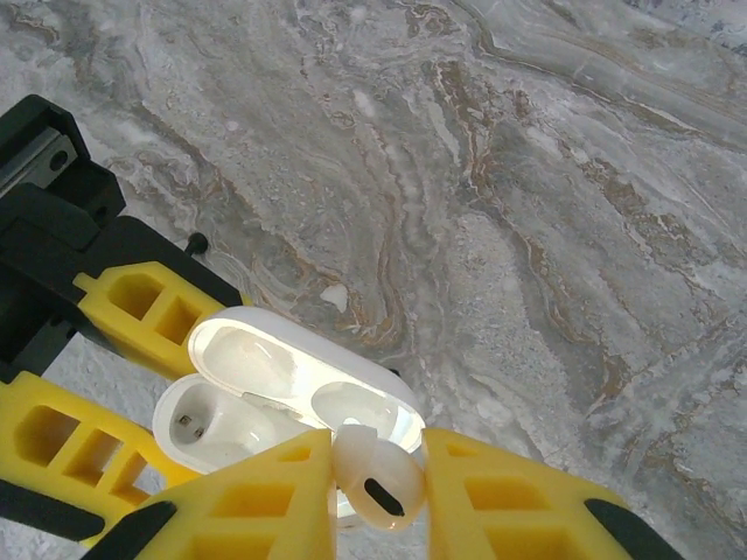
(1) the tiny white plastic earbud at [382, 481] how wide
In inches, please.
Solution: about 0.5 in
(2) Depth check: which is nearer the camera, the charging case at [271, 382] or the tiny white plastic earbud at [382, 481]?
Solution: the tiny white plastic earbud
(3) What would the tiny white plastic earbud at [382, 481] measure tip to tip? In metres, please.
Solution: about 0.020 m
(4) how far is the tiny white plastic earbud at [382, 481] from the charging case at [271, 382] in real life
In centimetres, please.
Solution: about 3.9 cm
